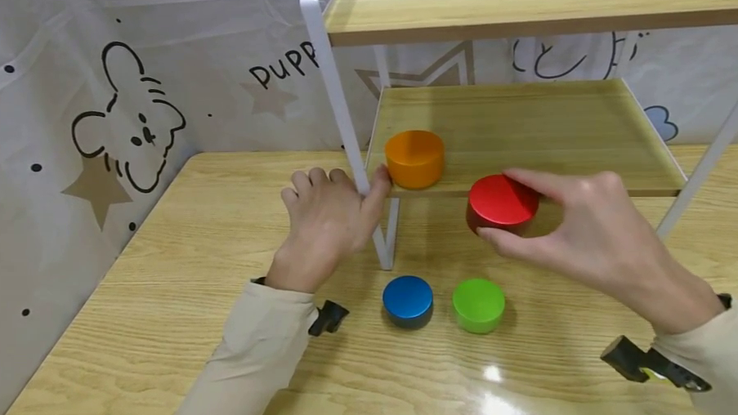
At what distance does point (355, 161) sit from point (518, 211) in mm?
141

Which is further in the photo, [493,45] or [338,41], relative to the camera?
[493,45]

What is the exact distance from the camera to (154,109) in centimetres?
65.7

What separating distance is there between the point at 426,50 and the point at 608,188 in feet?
1.134

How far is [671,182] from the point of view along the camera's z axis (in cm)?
33.5

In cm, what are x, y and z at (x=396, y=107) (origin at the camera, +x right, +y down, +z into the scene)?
(3.3, -13.3, 47.2)

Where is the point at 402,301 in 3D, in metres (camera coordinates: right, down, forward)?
(0.035, 0.109, 0.430)

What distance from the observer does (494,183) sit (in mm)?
321

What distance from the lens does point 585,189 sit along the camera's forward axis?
0.252 m

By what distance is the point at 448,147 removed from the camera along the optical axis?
1.335 ft

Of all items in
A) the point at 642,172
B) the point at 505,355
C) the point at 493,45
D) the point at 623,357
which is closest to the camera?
the point at 623,357

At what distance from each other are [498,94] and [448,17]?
0.242m

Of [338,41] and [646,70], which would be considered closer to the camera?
[338,41]

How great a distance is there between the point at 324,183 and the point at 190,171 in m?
0.406

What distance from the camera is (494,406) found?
15.15 inches

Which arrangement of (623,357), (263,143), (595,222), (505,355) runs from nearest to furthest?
(595,222) → (623,357) → (505,355) → (263,143)

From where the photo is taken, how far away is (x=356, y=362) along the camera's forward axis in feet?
1.424

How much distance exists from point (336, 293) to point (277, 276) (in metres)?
0.168

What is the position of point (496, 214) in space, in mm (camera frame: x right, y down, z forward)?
(98, 5, 304)

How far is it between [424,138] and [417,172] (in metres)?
0.036

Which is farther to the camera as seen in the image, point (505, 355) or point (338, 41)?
point (505, 355)

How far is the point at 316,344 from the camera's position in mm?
458

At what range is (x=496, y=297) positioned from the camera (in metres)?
0.416
